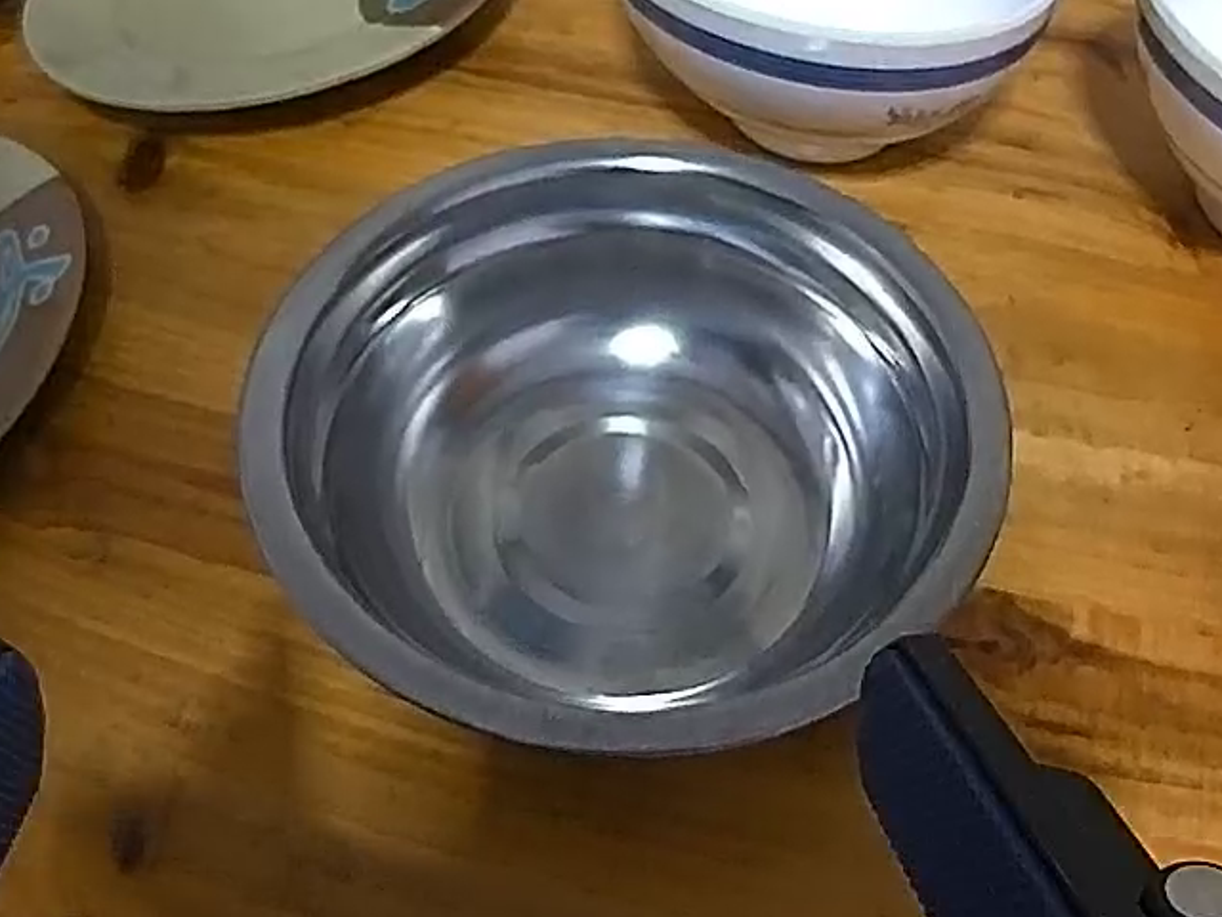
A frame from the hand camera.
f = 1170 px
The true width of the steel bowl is 127 mm.
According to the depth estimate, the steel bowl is 229 mm from the camera.
